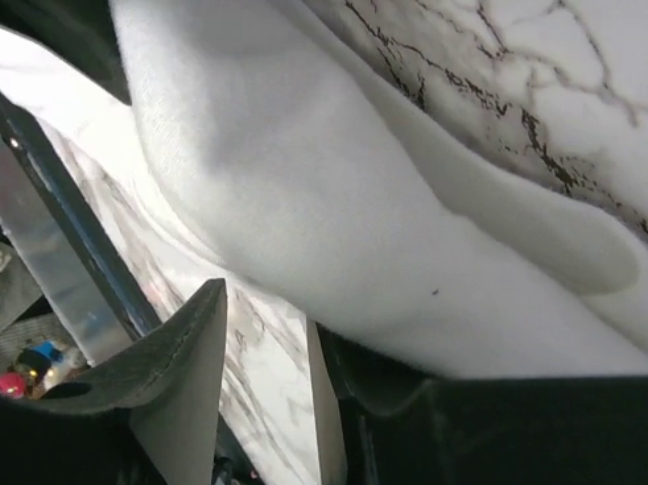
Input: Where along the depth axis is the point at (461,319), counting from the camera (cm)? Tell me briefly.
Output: Measured from the camera, the point at (461,319) is 8.3 cm away.
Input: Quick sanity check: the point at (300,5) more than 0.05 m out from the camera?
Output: yes
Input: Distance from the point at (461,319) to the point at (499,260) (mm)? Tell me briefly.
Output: Measured in 3D, the distance from the point at (499,260) to the point at (461,319) is 12 mm.
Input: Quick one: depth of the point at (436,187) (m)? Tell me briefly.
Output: The camera is separated from the point at (436,187) by 0.105 m.
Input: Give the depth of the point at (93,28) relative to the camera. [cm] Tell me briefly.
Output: The point at (93,28) is at a depth of 9.0 cm.
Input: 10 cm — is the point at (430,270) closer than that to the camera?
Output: yes
